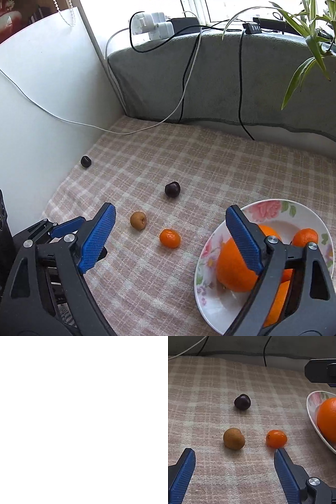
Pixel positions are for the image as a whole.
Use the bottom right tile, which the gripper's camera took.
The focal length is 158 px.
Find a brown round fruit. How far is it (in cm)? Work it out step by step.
Location: (233, 438)
Opposite edges: (222, 438), (245, 438)
Size in the image = 245 - 222 = 23 px
Physical size ≈ 2.6 cm
Depth = focal length × physical size / size in the image = 158 × 2.6 / 23 = 17.9 cm
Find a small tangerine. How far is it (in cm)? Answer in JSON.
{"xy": [276, 438], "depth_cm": 19.1}
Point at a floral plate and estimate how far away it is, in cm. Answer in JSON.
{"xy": [312, 403], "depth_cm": 25.1}
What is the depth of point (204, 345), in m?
0.34
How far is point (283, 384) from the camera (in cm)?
33.1
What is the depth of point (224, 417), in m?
0.23
